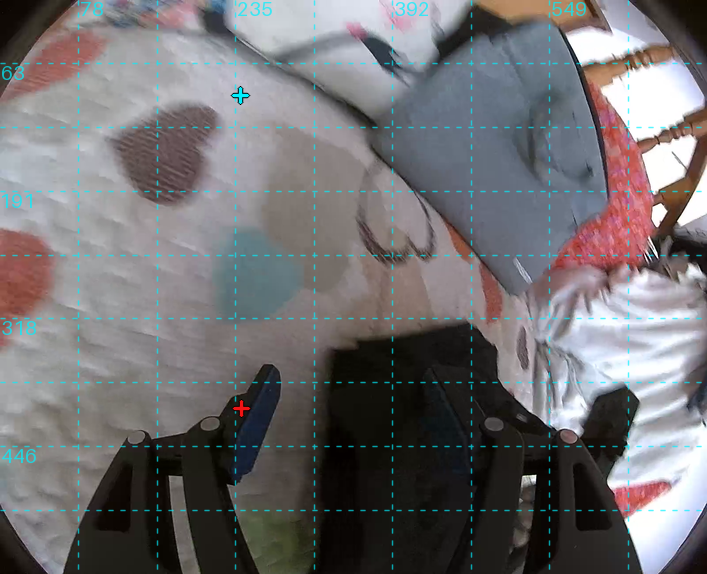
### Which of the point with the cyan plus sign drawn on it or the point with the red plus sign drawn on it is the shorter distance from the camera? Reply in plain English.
The point with the cyan plus sign drawn on it and the point with the red plus sign drawn on it differ in depth, and the closer of them is the point with the red plus sign drawn on it.

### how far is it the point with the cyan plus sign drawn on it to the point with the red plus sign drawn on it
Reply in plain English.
Measured point to point, the point with the cyan plus sign drawn on it and the point with the red plus sign drawn on it are 0.202 meters apart.

